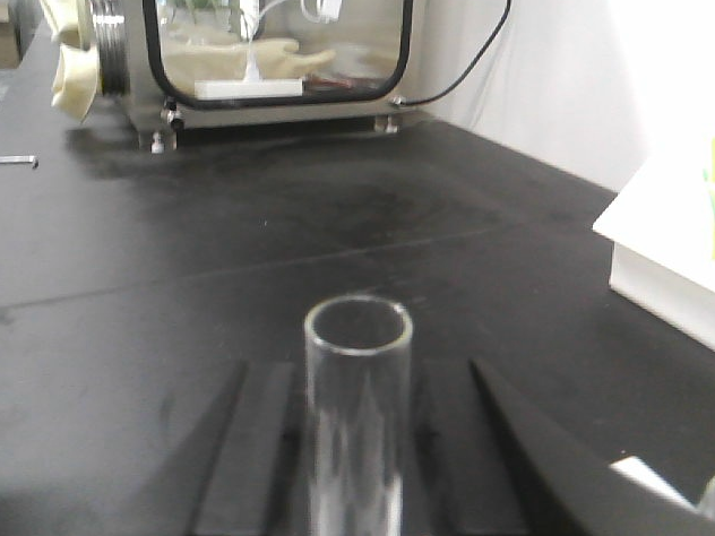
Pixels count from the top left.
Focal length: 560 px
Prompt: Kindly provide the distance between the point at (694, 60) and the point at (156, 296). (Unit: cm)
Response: 62.7

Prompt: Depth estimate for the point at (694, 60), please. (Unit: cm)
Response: 63.2

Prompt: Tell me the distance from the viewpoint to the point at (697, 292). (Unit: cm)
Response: 42.0

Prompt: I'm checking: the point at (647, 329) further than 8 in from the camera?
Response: Yep.

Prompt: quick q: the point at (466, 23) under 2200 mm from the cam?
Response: Yep.

